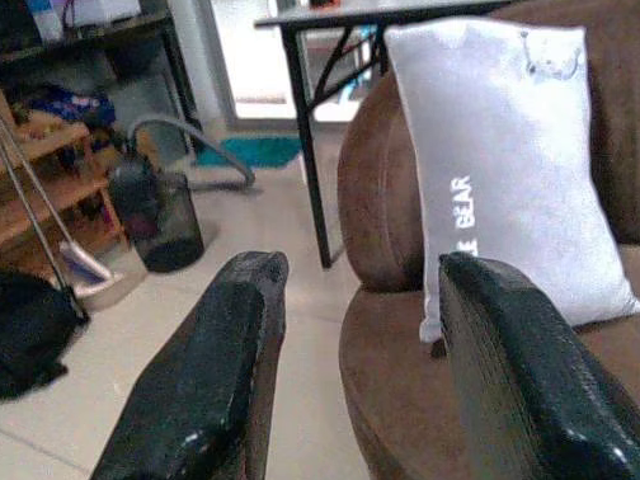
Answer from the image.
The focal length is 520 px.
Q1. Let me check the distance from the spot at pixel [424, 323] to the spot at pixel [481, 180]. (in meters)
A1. I'd say 0.180 m.

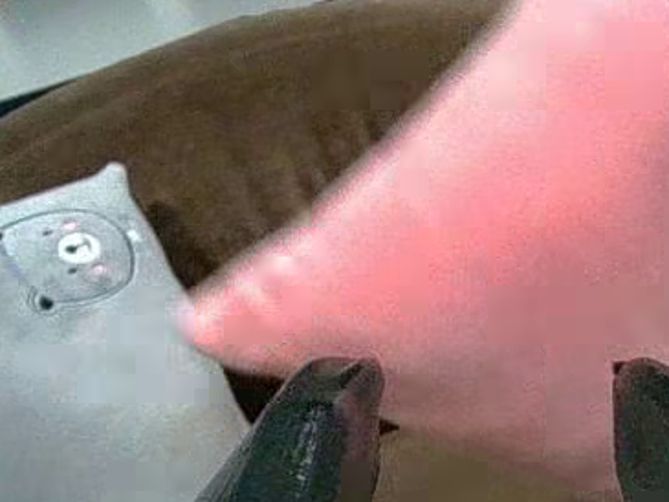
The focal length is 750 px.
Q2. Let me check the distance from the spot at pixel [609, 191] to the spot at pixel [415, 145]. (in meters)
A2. I'd say 0.058 m.

